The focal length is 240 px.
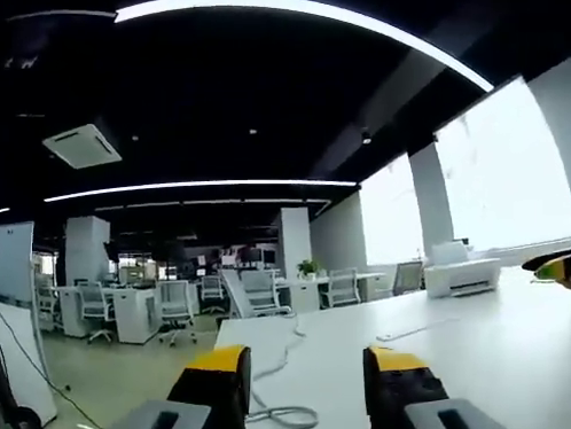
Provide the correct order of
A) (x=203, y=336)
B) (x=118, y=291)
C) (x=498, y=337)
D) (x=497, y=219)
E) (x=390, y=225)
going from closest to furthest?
1. (x=498, y=337)
2. (x=497, y=219)
3. (x=118, y=291)
4. (x=203, y=336)
5. (x=390, y=225)

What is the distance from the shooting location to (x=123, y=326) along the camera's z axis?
2.48 m

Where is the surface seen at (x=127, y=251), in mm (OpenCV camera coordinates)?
(-3746, 778, 4752)

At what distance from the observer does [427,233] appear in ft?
10.07

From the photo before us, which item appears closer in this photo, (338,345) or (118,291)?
(338,345)

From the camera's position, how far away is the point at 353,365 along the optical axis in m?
0.41

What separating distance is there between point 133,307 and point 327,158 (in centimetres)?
378.0

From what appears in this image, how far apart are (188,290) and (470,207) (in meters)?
3.88

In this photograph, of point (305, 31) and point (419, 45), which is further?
point (305, 31)

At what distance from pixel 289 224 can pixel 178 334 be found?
368.6 centimetres

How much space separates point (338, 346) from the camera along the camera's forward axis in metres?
0.54

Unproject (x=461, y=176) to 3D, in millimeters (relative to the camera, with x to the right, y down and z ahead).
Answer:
(2254, -558, 2484)

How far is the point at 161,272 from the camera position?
3.93 meters

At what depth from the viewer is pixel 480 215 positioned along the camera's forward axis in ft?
7.19

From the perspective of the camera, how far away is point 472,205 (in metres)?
2.31

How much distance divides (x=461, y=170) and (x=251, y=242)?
15.564 feet

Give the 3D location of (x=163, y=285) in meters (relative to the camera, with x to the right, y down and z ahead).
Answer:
(-1.752, 0.954, 2.996)

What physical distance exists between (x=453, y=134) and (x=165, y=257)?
4828 millimetres

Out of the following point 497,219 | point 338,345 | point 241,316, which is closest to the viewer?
point 338,345

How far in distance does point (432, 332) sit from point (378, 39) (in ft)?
7.45

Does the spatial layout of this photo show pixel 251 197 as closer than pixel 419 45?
No

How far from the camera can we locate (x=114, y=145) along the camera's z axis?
251.9 cm

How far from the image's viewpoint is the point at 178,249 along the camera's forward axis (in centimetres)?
388.3
